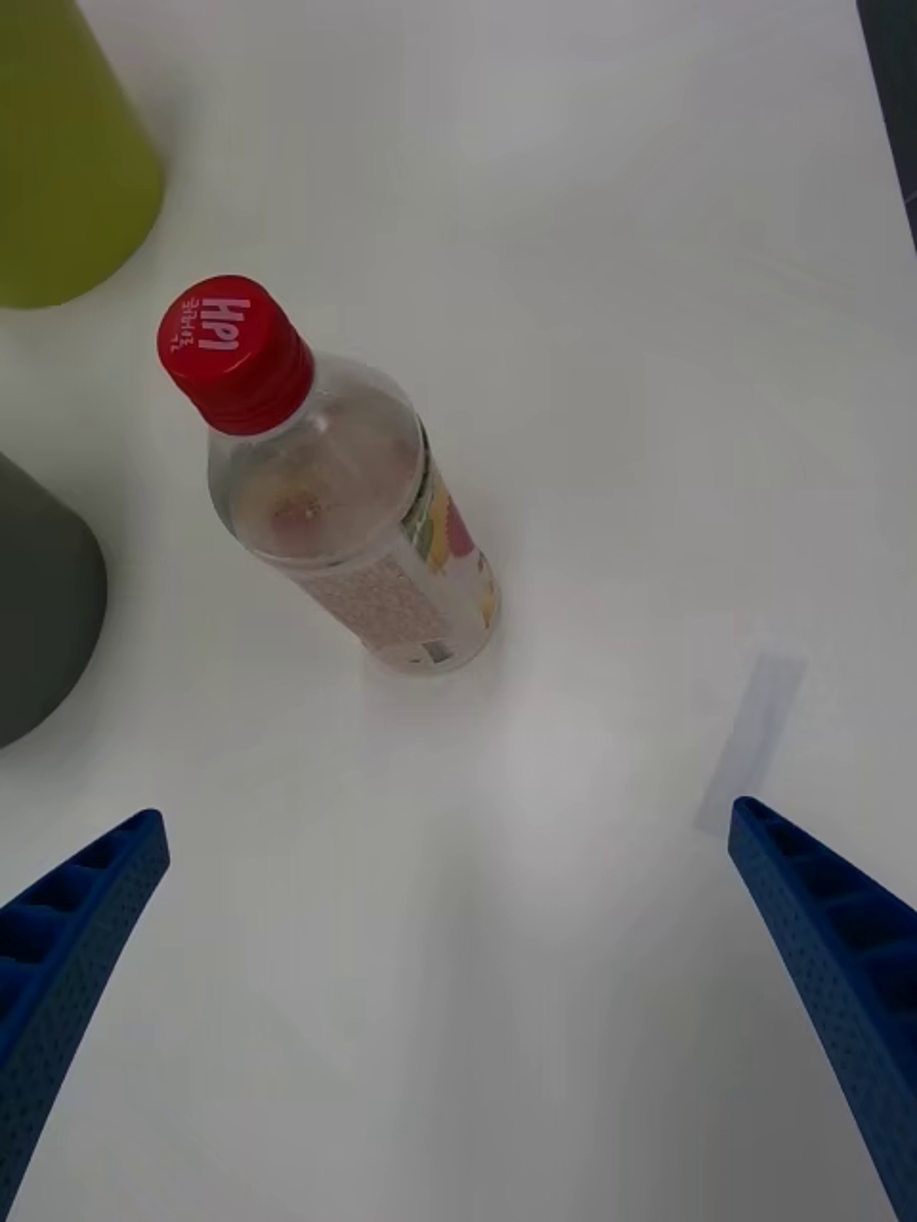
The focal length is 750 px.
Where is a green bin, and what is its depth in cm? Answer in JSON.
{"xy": [58, 153], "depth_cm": 40.8}
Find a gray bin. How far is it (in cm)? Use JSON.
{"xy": [39, 602], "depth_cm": 35.6}
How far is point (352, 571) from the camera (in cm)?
23.2
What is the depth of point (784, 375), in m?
0.357
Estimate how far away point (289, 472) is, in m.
0.197
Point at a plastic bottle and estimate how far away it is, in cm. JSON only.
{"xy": [344, 495], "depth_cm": 20.6}
